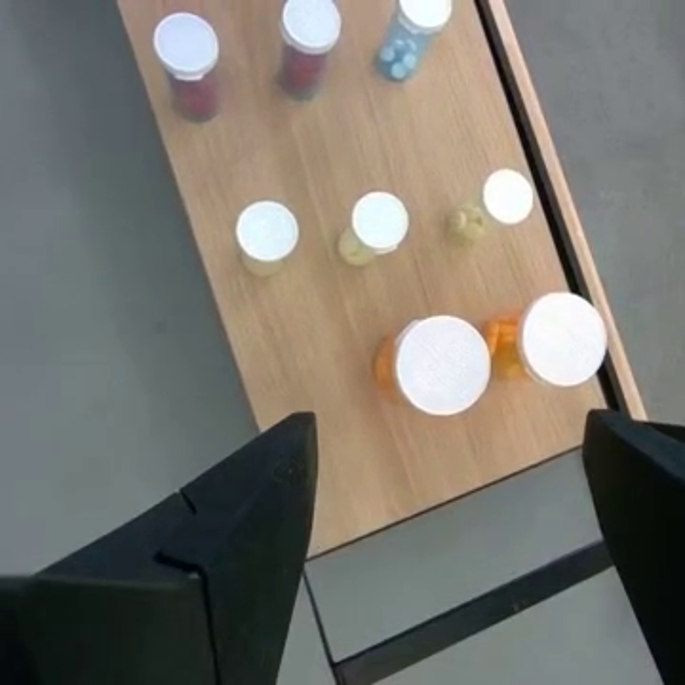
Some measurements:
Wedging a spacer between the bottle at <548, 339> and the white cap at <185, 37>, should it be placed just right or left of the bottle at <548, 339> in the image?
left
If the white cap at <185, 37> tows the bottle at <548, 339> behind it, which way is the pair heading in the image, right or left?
left
